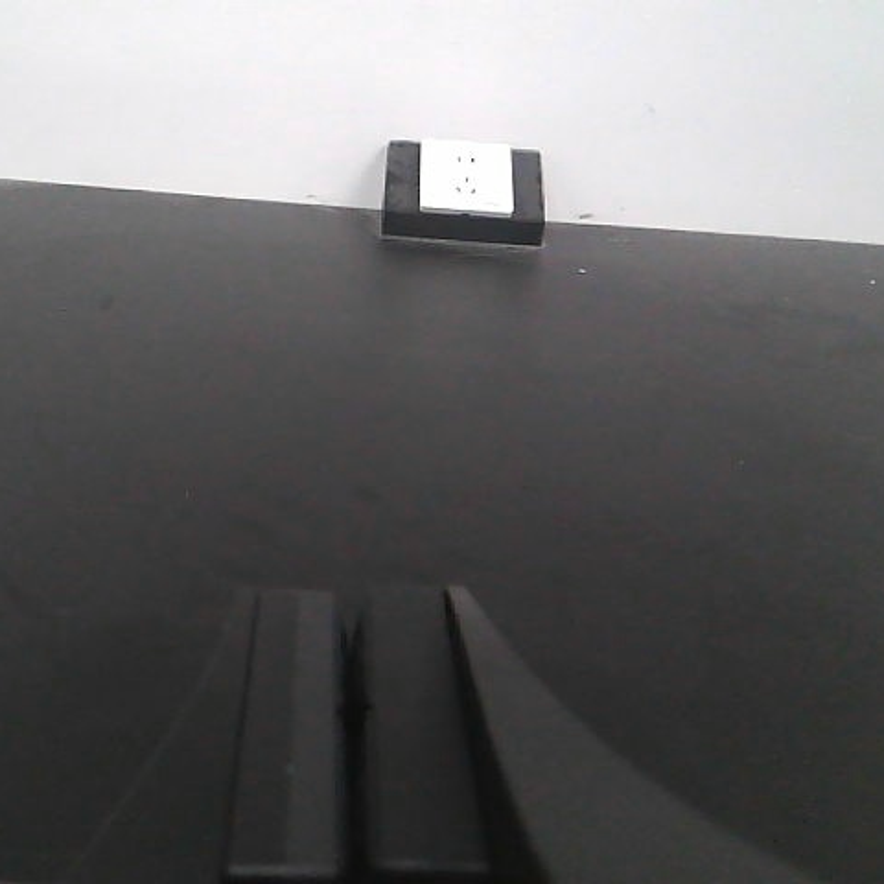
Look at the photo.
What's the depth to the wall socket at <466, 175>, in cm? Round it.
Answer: 82 cm
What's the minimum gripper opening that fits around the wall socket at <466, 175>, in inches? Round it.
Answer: 3 in
